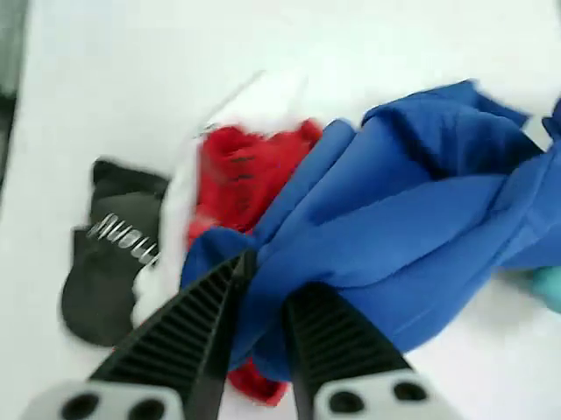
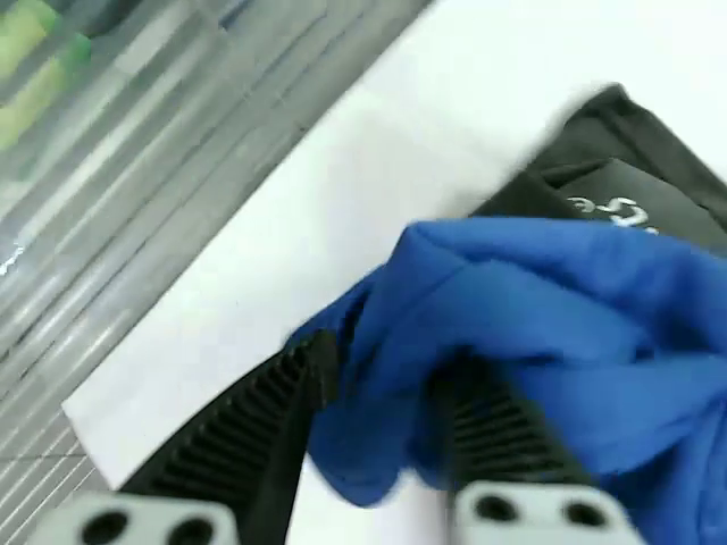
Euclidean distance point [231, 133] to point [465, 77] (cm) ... 16.6
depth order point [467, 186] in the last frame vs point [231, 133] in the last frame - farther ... point [231, 133] in the last frame
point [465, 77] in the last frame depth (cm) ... 31.2
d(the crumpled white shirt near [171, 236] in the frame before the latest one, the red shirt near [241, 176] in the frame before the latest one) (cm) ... 7.1
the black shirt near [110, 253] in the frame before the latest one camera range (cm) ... 30.5
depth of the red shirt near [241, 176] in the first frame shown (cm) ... 28.5
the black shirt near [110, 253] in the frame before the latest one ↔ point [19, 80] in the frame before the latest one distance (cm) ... 29.6
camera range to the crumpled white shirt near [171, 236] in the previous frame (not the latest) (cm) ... 29.9
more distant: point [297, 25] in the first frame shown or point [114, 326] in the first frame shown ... point [297, 25] in the first frame shown
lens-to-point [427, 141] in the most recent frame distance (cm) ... 30.8
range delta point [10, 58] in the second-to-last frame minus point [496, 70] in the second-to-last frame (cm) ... 15.8
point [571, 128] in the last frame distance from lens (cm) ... 27.0
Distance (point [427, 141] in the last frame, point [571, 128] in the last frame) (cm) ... 8.0
